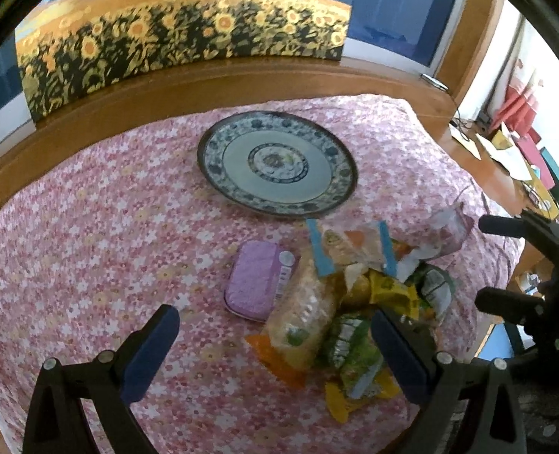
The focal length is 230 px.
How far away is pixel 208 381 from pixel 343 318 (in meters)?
0.100

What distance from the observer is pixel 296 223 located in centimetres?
20.5

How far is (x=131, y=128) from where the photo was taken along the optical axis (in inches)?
8.67

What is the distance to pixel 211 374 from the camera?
5.01 inches

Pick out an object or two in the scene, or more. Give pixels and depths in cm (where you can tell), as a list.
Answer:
- sunflower painting [177, 43]
- clear blue-edged bag [350, 247]
- empty blue-and-white patterned plate [278, 169]: 24.7 cm
- pink floral cloth [94, 228]: 17.1 cm
- purple pack [251, 279]: 15.8 cm

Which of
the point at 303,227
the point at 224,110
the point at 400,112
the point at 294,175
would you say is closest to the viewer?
the point at 303,227

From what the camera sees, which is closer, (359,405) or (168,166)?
(359,405)

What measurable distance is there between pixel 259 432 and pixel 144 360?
0.300 ft

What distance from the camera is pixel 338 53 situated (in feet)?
1.049

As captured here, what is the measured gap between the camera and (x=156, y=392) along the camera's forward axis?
0.110 metres

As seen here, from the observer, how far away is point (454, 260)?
207mm

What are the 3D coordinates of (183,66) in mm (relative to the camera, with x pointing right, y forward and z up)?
(-120, 227, 210)

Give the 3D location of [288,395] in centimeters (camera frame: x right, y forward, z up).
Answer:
(0.7, 12.4, -11.2)

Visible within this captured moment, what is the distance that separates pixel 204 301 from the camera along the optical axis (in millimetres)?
155

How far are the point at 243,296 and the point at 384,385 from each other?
0.113 metres

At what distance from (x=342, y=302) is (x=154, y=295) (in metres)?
0.140

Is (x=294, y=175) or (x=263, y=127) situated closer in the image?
(x=294, y=175)

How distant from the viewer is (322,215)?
0.215 metres
